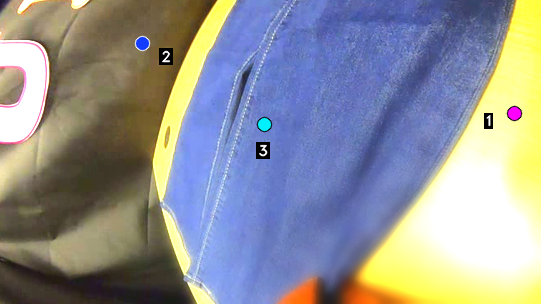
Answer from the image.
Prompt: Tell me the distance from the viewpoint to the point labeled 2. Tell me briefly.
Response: The camera is 498 mm from the point labeled 2.

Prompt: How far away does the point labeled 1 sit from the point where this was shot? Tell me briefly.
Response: That's 62 mm.

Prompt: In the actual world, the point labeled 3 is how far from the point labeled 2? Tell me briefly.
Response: Roughly 501 mm.

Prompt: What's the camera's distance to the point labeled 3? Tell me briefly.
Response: About 182 mm from the camera.

